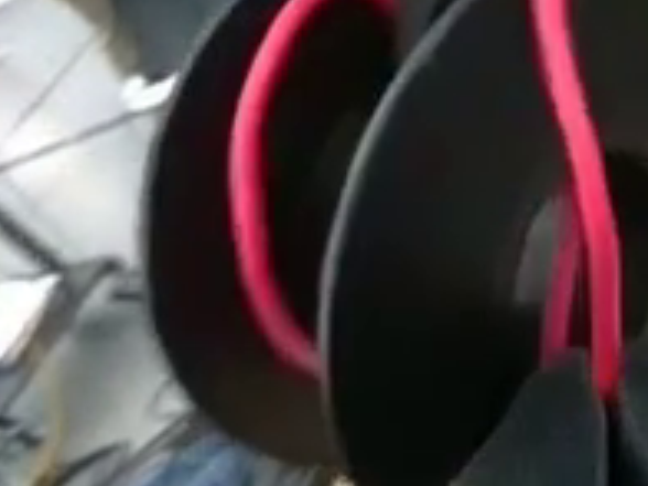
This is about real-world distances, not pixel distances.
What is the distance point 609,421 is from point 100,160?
4023 mm

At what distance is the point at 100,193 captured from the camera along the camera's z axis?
3752 millimetres

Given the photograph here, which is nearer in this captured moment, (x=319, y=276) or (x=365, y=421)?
(x=365, y=421)

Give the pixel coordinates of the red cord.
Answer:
[603, 325]

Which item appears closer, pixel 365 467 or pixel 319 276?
pixel 365 467

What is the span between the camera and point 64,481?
259.3 centimetres

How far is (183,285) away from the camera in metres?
0.110

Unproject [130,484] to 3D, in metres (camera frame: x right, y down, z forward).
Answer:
(-0.396, 0.510, 2.386)

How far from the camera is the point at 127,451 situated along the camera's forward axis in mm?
2499

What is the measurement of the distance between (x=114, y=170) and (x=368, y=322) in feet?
12.482

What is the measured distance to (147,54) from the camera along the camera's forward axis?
1.986m

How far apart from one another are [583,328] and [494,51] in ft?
0.094

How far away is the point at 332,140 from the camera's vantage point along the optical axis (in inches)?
4.63

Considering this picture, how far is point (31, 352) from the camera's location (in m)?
2.920

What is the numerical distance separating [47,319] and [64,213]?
954 mm

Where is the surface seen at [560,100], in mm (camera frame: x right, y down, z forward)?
(21, -13, 94)

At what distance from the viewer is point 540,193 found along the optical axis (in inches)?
3.90

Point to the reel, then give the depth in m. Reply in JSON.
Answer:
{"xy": [533, 236], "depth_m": 0.099}

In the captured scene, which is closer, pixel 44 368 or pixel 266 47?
pixel 266 47
